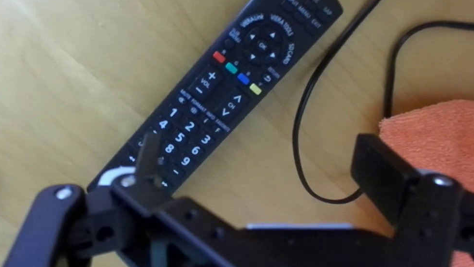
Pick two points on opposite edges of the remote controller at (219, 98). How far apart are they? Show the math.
Real size ~ 4.7 cm
Edges: (189, 71), (242, 119)
Size in pixels = sqrt((242 - 189)**2 + (119 - 71)**2) = 72 px
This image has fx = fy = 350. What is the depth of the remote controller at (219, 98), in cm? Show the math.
Distance = focal length * real size / size in pixels = 350 * 4.7 / 72 = 22.8 cm
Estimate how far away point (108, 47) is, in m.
0.244
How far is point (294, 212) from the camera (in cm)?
28.0
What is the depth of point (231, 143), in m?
0.264
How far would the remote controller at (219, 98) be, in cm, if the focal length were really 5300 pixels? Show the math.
Distance = focal length * real size / size in pixels = 5300 * 4.7 / 72 = 346.0 cm
